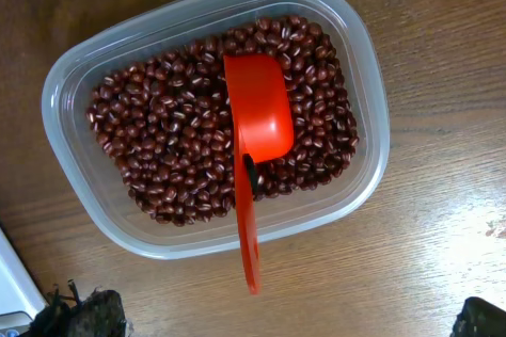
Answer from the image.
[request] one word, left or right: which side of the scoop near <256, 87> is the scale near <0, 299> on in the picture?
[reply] left
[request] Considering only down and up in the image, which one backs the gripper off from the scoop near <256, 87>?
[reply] down
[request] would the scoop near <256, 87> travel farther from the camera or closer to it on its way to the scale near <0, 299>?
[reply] farther
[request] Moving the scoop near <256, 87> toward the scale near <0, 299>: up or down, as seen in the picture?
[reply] down
